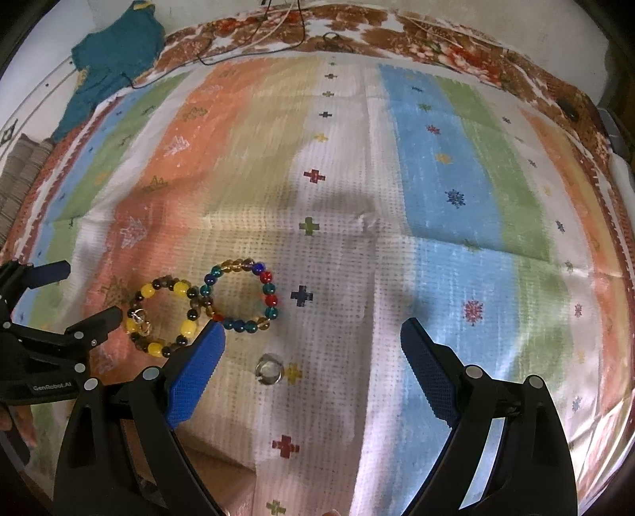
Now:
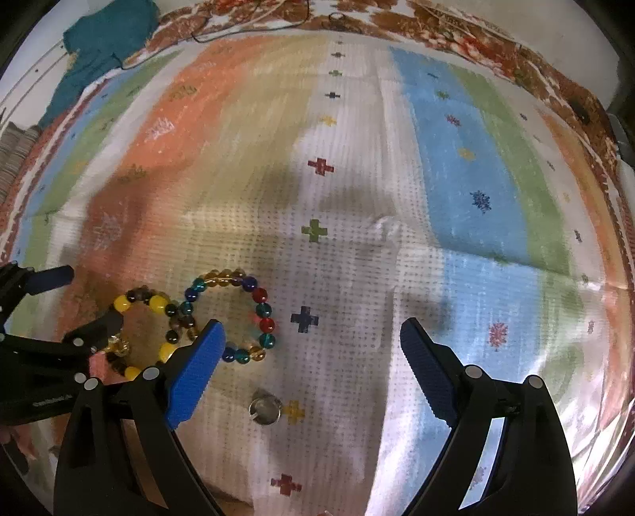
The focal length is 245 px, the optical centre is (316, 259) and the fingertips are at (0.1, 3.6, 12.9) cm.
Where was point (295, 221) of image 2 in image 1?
[293, 219]
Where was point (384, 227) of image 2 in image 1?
[364, 221]
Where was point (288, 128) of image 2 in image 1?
[288, 145]
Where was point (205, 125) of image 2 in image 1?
[217, 142]
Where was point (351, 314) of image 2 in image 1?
[339, 290]
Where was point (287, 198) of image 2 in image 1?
[287, 201]
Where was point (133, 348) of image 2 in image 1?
[156, 328]
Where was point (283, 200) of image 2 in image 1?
[284, 203]
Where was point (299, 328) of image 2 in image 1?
[297, 303]
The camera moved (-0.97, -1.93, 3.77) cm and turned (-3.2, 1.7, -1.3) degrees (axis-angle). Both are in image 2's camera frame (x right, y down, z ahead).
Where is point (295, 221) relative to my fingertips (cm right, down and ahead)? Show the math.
Same point in image 1: (293, 219)
Lens distortion: small
Corrected for the turn = (293, 219) rotated by (3.2, -1.7, 1.3) degrees = (286, 204)
Shift in y = 204 - 221 = -17 px
Pixels from centre = 204 - 259 = -55 px
Depth = (focal length * move down - pixels from centre * move ahead) / shift = (245 * (-1.93) - (-55) * 3.77) / (-17) = (-472.85 - (-207.35)) / (-17) = -265.5 / (-17) = 15.6 cm
Right of the camera = (x - centre x) * depth / focal length = (295 - 316) * 15.6 / 245 = -1.3 cm
Down from the camera = (y - centre y) * depth / focal length = (221 - 259) * 15.6 / 245 = -2.4 cm
Offset = (right, down, depth) - fingertips = (-1.3, -2.4, 15.6) - (0.1, 3.6, 12.9) = (-1.4, -6.0, 2.7) cm
Between the fingers? no
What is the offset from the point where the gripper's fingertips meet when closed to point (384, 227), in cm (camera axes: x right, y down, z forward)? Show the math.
Same point in image 1: (364, 221)
Lens distortion: small
Corrected for the turn = (364, 221) rotated by (3.2, -1.7, 1.3) degrees = (358, 208)
Shift in x = 358 - 384 = -26 px
Pixels from centre = 358 - 316 = 42 px
Depth = (focal length * move right - pixels from centre * move ahead) / shift = (245 * (-0.97) - 42 * 3.77) / (-26) = (-237.65 - 158.34) / (-26) = -395.99 / (-26) = 15.2 cm
Right of the camera = (x - centre x) * depth / focal length = (384 - 316) * 15.2 / 245 = 4.2 cm
Down from the camera = (y - centre y) * depth / focal length = (227 - 259) * 15.2 / 245 = -2.0 cm
Offset = (right, down, depth) - fingertips = (4.2, -2.0, 15.2) - (0.1, 3.6, 12.9) = (4.1, -5.6, 2.3) cm
Between the fingers? no
